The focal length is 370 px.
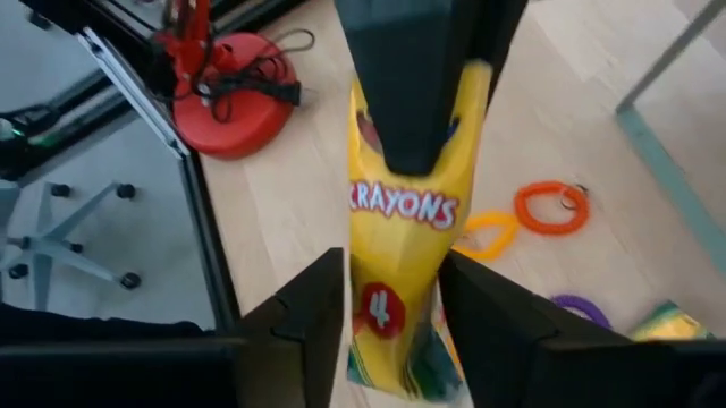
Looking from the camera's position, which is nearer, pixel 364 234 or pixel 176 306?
pixel 364 234

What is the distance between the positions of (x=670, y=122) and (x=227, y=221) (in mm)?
415

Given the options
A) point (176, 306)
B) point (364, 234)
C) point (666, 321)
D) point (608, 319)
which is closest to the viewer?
point (364, 234)

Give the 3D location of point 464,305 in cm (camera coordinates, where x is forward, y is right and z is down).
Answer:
(8.7, 2.4, 2.4)

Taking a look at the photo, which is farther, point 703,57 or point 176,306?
point 176,306

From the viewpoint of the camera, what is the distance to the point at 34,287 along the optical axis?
4.729 feet

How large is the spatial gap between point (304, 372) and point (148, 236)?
1.663m

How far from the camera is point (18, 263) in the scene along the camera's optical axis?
1506 millimetres

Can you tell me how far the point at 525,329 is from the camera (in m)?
0.063

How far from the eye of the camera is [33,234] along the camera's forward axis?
147.8 centimetres

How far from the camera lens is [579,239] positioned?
0.964 feet

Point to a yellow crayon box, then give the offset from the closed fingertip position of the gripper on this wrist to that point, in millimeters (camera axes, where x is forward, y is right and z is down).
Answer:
(407,228), offset (-27, 0, -13)

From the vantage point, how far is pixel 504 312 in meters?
0.069

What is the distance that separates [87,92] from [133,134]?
1354 millimetres

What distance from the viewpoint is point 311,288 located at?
77 millimetres

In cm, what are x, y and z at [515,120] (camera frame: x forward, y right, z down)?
(33.0, 13.9, -7.5)

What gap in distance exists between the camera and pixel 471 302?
8.3 centimetres

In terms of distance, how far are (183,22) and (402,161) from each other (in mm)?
346
